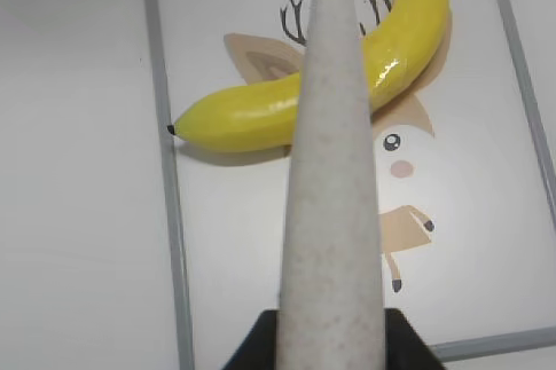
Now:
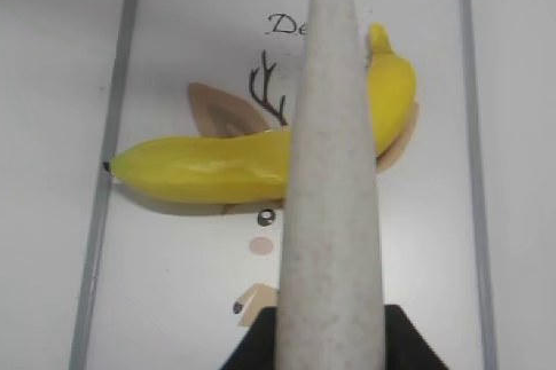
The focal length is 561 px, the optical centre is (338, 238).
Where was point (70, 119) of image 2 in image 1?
[119, 91]
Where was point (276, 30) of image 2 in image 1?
out of view
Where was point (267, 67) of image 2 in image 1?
[295, 3]
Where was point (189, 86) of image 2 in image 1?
[225, 38]
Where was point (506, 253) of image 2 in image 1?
out of view
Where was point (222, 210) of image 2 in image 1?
[284, 151]
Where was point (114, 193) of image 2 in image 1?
[178, 154]
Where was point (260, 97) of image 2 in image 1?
[295, 34]
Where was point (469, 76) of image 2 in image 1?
out of view
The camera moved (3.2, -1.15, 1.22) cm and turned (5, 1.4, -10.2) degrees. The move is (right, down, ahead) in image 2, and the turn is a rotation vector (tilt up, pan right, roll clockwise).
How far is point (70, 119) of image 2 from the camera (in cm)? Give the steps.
Match in image 1: (119, 91)
Lens distortion: small
Corrected for the turn = (119, 91) rotated by (-5, -1.4, 10.2) degrees = (133, 104)
Disparity in x = 133 - 70 = 63 px
Pixels from centre = 133 - 338 = -205 px
Depth = (focal length × move right - pixels from centre × move ahead) / disparity = (561 × 3.2 - (-205) × 1.22) / 63 = (1795.2 - (-250.1)) / 63 = 2045.3 / 63 = 32.5 cm
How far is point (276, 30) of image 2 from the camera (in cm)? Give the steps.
Match in image 1: out of view, so can't triangulate
Estimated depth ≈ 35.4 cm
